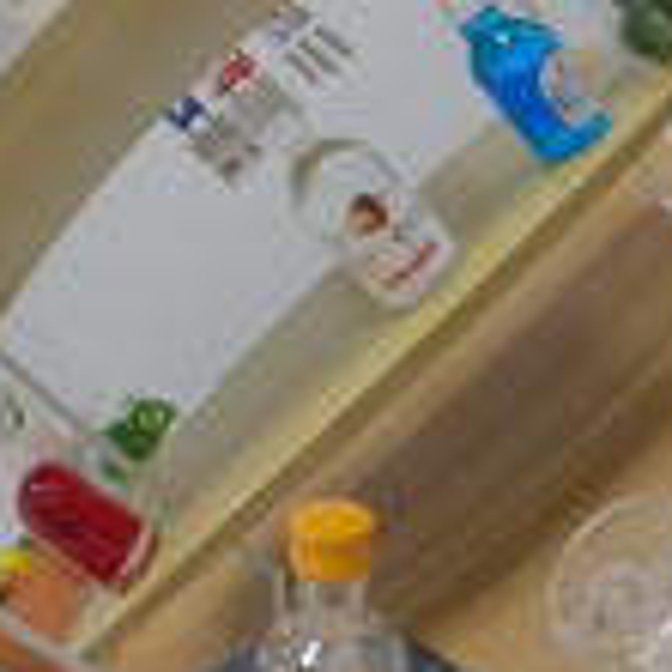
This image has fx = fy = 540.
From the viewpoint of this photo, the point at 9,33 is 1597 mm away.
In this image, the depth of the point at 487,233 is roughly 201 mm.
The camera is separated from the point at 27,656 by 539 mm.
